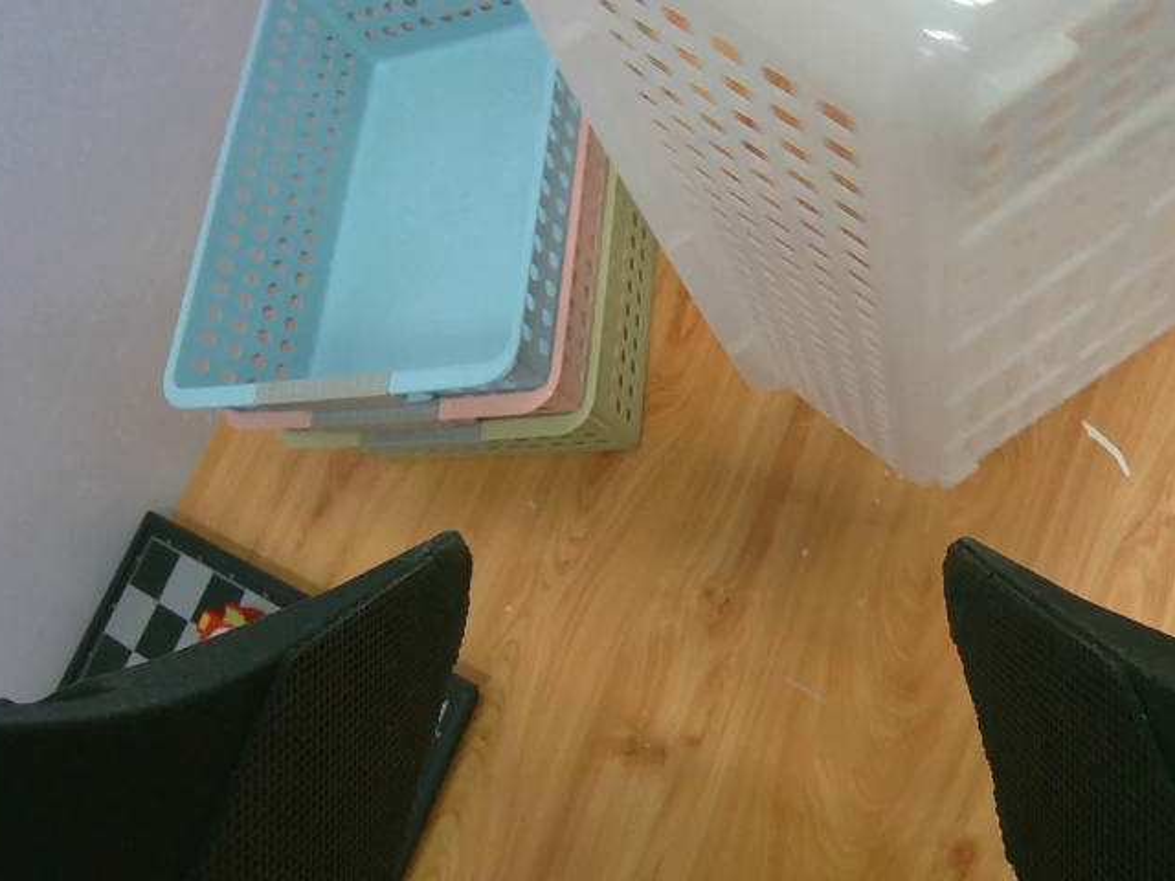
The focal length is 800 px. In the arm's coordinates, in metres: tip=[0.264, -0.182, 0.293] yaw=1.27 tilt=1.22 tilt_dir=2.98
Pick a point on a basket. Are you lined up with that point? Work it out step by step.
Basket: pixel (388, 206)
Going straight down, the gripper lands at: (906, 653)
Gap right in the picture ≈ -0.295 m
Gap up in the picture ≈ 0.272 m
Picture right, in the arm's axes = (cos(yaw), sin(yaw)) = (cos(1.27), sin(1.27)) = (0.296, 0.955)
Picture up, in the arm's axes = (-sin(yaw), cos(yaw)) = (-0.955, 0.296)
Move = gap right × picture right + gap up × picture up = -0.295 × (0.296, 0.955) + 0.272 × (-0.955, 0.296) = (-0.347, -0.201) m
Target = tip + move = (0.264, -0.182) + (-0.347, -0.201) = (-0.083, -0.383) m
Distance to move = √((-0.347)² + (-0.201)²) = 0.401 m
Lined up (within 0.02 m)? 0.401 ≥ 0.02, so no
